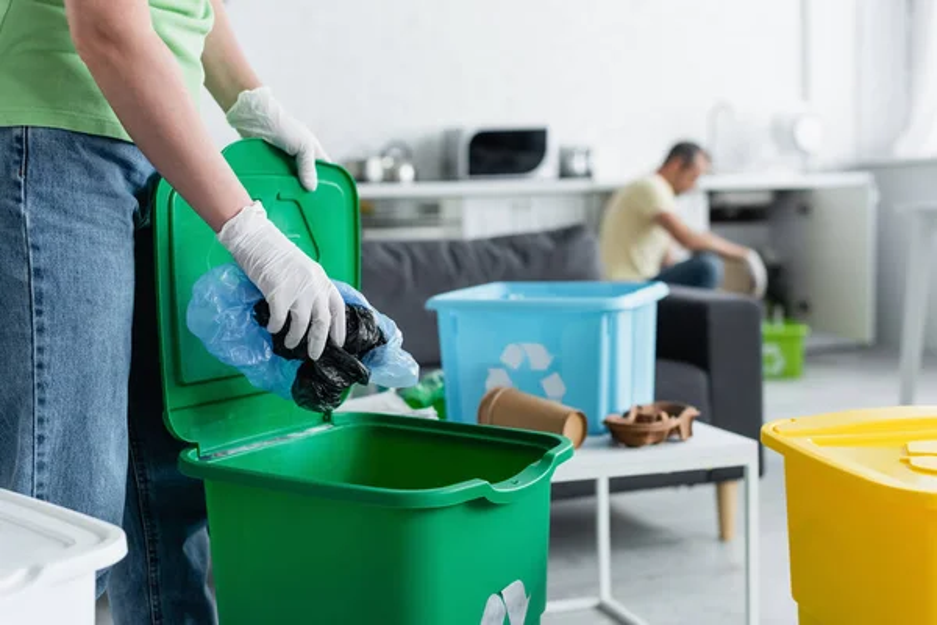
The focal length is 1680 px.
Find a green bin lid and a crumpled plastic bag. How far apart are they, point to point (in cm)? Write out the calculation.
Green bin lid: pixel (197, 252), depth ≈ 216.6 cm
Crumpled plastic bag: pixel (286, 367), depth ≈ 212.7 cm
Gap in the image plane ≈ 19.0 cm
Depth gap = 216.6 - 212.7 = 3.9 cm
Total distance = √(gap in the image plane² + depth gap²) = √(19.0² + 3.9²) = 19.4 cm
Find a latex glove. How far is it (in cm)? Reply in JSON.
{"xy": [286, 280], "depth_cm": 202.6}
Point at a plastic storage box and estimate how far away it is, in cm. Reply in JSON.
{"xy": [548, 344], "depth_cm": 271.4}
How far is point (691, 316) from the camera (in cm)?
378.8
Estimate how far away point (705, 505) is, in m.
3.93
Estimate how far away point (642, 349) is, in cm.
280.1
